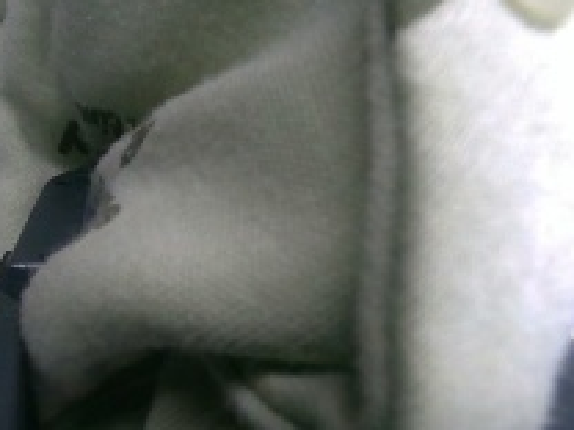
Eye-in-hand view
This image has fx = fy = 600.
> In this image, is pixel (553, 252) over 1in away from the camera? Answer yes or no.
Yes
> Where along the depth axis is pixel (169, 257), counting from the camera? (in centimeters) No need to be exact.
6cm
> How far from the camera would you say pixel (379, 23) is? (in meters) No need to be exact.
0.06m
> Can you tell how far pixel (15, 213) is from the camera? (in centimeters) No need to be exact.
10cm
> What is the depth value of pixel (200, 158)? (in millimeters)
66mm
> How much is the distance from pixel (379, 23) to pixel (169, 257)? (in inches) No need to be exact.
1in
